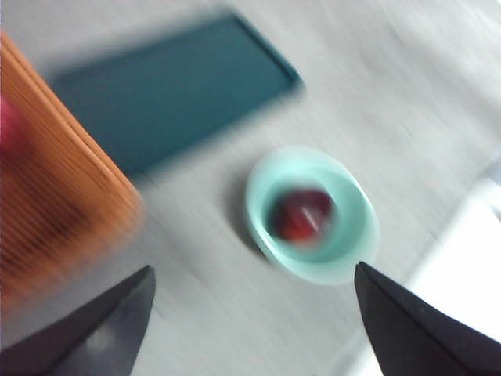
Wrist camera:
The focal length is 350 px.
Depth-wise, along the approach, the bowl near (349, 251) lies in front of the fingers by 0.19 metres.
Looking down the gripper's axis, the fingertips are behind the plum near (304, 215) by 0.19 metres.
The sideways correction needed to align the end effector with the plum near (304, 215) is 0.04 metres to the right.
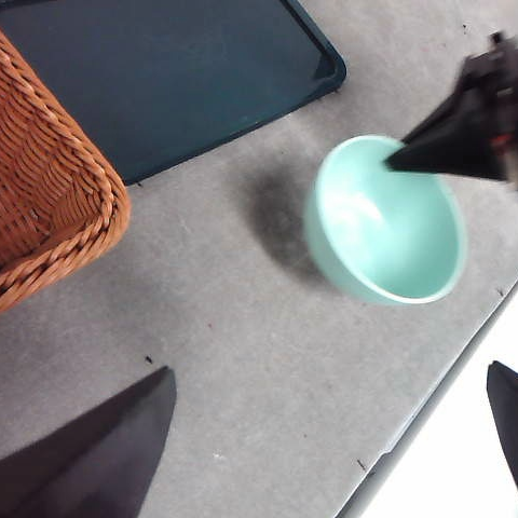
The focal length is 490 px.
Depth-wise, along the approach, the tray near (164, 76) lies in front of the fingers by 0.30 metres.
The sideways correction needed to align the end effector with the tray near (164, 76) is 0.13 metres to the left.
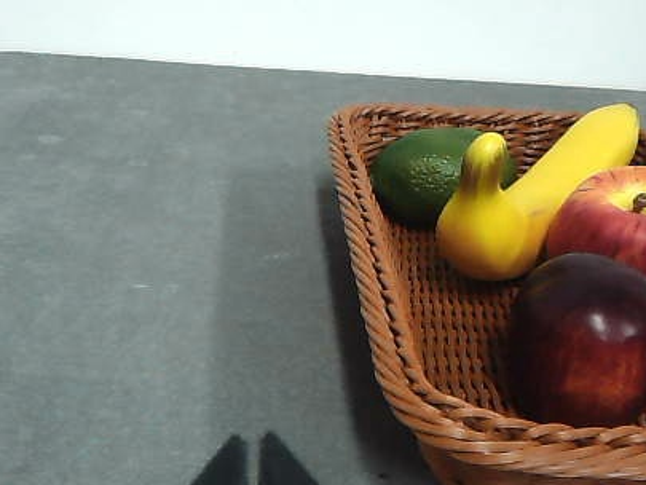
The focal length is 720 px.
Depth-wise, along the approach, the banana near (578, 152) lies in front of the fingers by 0.28 metres.
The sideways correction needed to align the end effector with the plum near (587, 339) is 0.12 metres to the right.
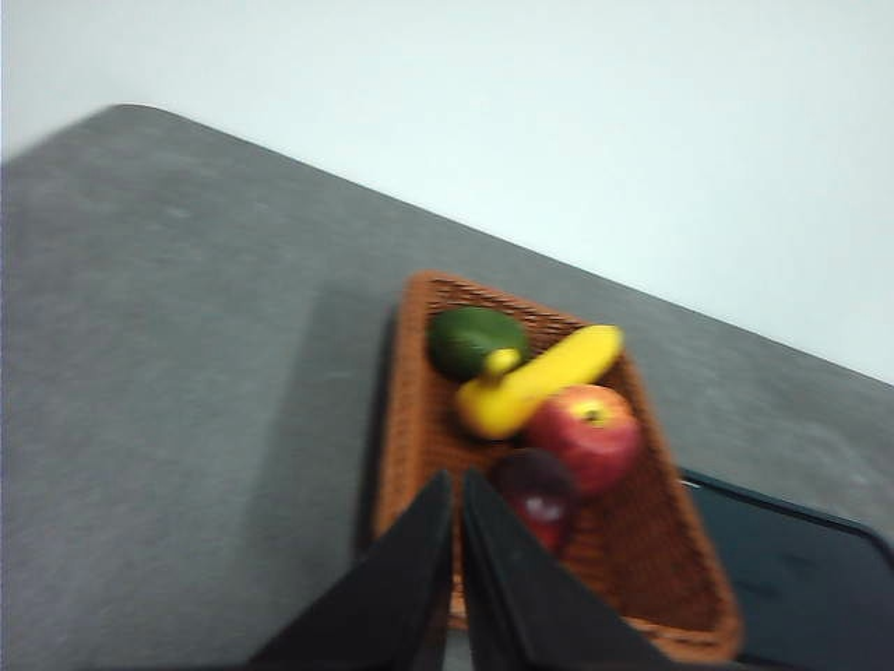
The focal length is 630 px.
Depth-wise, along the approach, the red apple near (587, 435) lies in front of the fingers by 0.24 metres.
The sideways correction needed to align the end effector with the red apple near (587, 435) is 0.08 metres to the right.
